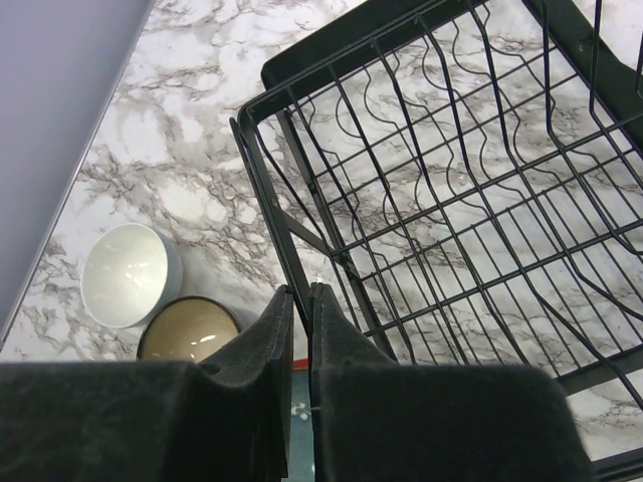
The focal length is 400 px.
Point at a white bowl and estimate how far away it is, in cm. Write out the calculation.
Position in the image: (133, 273)
Edge pixels: (87, 310), (168, 241)
Apparent size = √((168 - 87)² + (310 - 241)²) = 106 px
Physical size ≈ 12.1 cm
Distance from the camera = focal length × physical size / apparent size = 400 × 12.1 / 106 = 45.7 cm
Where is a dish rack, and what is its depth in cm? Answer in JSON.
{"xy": [440, 150], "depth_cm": 42.2}
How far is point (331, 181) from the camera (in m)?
0.451
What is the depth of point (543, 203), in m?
0.382
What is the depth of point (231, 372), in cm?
7.2
